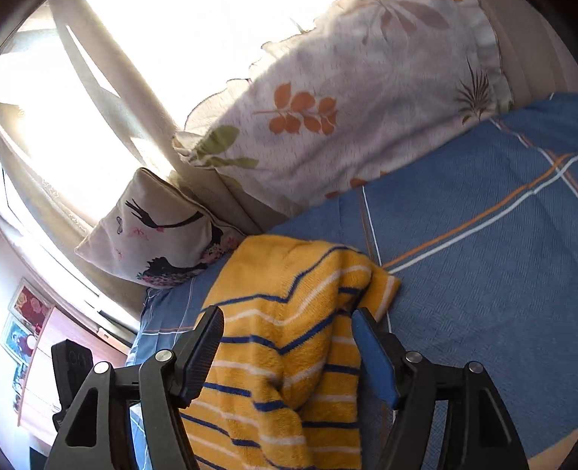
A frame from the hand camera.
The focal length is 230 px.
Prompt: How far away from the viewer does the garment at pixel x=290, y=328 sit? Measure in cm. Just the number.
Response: 16.0

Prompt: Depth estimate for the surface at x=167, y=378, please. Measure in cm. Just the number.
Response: 6.1

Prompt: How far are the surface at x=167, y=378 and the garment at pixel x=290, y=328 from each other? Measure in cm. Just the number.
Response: 11.1

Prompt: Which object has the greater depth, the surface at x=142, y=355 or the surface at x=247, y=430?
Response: surface at x=142, y=355

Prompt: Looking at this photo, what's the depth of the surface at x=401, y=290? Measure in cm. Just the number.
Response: 17.7

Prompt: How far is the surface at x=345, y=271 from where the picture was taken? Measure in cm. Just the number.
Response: 17.9

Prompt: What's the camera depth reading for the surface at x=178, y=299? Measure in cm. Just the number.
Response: 47.3

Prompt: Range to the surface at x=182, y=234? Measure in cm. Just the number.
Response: 37.4

